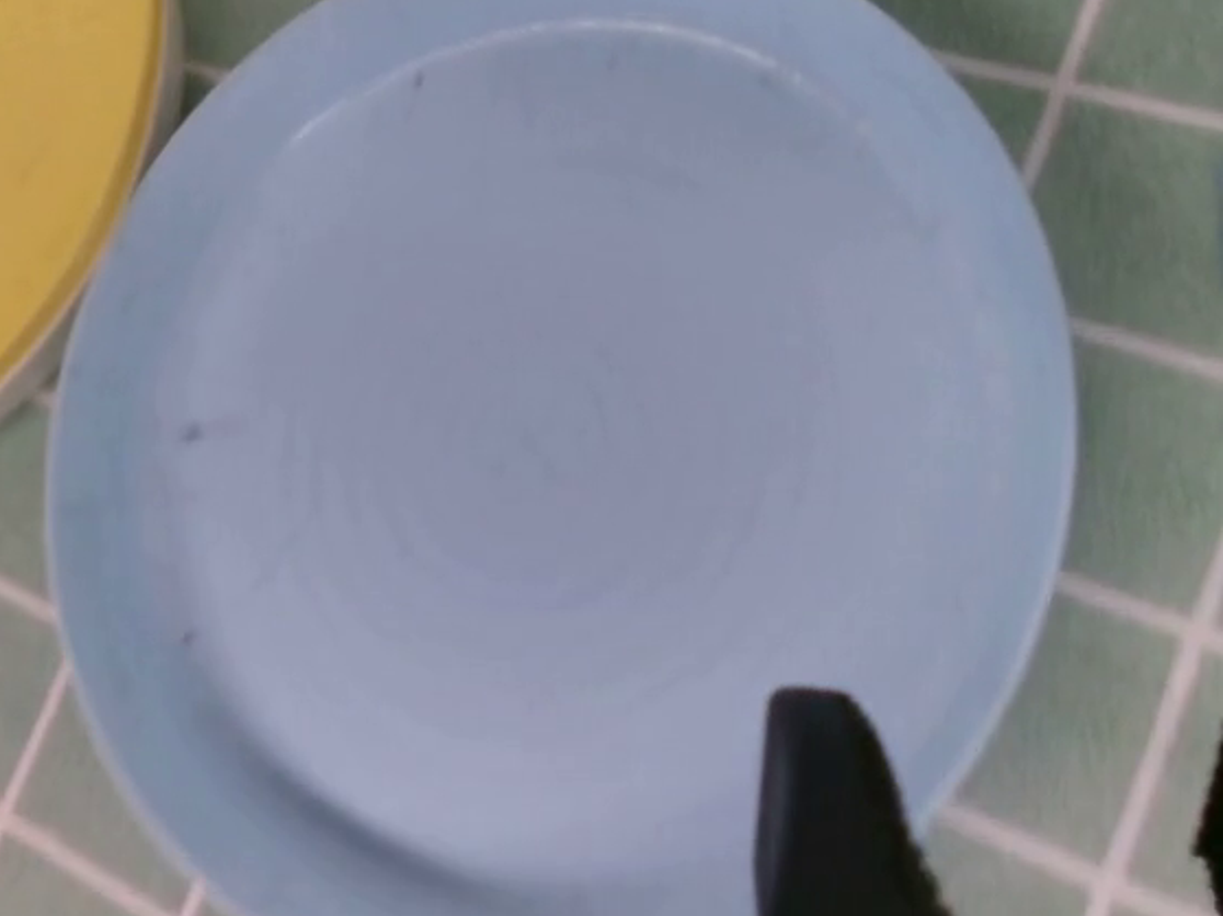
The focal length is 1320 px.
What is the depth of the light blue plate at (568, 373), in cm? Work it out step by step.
Real size: about 19.4 cm
Opposite edges: (58, 424), (1072, 424)
Size in pixels = 1072 - 58 = 1014 px
Distance from the camera = focal length * real size / size in pixels = 1320 * 19.4 / 1014 = 25.3 cm
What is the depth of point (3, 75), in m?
0.326
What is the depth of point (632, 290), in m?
0.259
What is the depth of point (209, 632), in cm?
26.9
